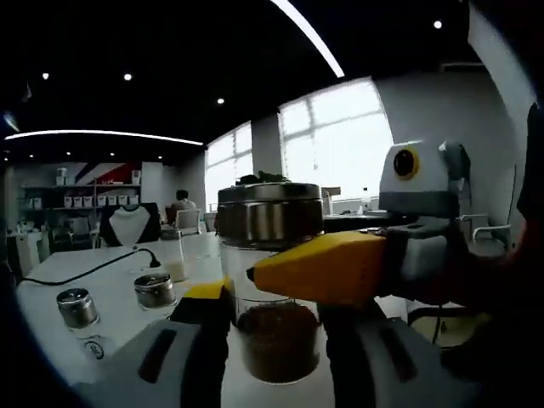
> Check the photo: how much farther is the spot at 256,152 than the spot at 136,241? Use metres. A rough figure will do. Return JSON.
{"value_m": 2.3}
> Check the photo: how much farther is the spot at 323,116 than the spot at 388,306? Use metres. A rough figure will do. Return JSON.
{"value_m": 2.3}
> Check the photo: how much farther is the spot at 212,169 than the spot at 403,183? Use metres. A rough figure will do. Return JSON.
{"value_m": 4.0}
